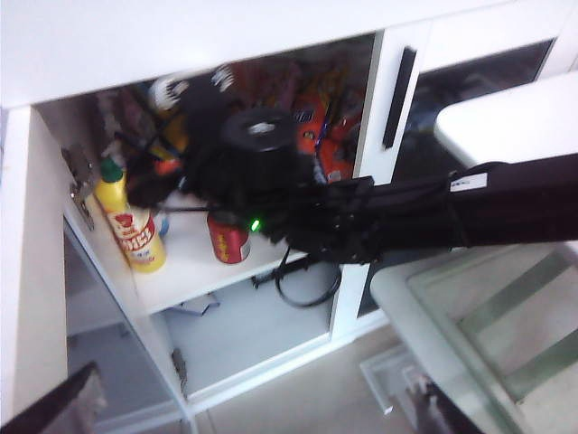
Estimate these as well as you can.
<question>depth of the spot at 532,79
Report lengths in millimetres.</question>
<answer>663 millimetres</answer>
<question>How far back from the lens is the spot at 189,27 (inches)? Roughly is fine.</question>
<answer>15 inches</answer>
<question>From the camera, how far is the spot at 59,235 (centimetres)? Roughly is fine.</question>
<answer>34 centimetres</answer>
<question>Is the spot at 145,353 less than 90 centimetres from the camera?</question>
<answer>yes</answer>
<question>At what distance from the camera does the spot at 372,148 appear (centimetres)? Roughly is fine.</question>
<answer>62 centimetres</answer>
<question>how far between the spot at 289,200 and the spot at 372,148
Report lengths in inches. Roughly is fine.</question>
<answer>12 inches</answer>
